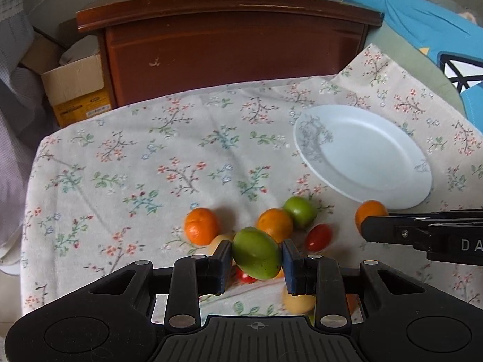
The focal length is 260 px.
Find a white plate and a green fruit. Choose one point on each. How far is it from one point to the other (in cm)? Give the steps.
White plate: pixel (361, 154), depth ≈ 33.3 cm
Green fruit: pixel (257, 254), depth ≈ 14.1 cm
Gap in the image plane ≈ 16.1 cm
Depth gap = 33.3 − 14.1 = 19.2 cm
Total distance = √(gap in the image plane² + depth gap²) = √(16.1² + 19.2²) = 25.1 cm
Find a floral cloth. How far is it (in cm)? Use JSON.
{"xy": [116, 182], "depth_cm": 26.0}
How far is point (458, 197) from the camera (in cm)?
30.6
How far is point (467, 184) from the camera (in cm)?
31.2
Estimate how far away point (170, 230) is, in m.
0.232
